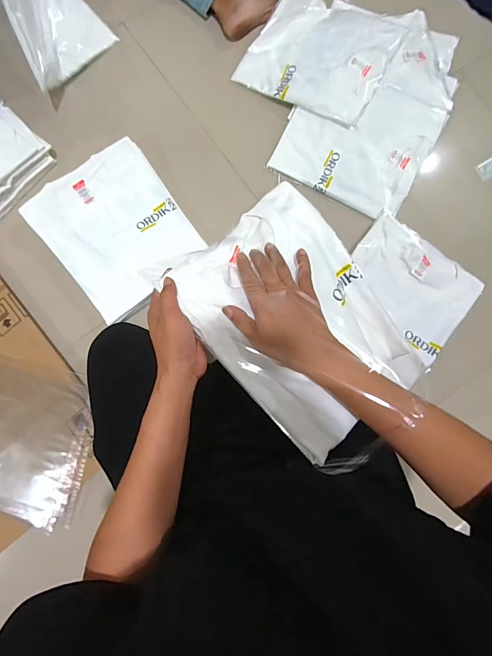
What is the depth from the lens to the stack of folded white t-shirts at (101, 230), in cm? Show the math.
Opposite edges: (55, 180), (148, 297)
Real span across the line of sight ≈ 34.1 cm
Span in the image = √((148 − 55)² + (297 − 180)²) = 149 px
Focal length ≈ 340 px
Distance from the camera = focal length × real span ÷ span in the image = 340 × 34.1 ÷ 149 = 77.8 cm
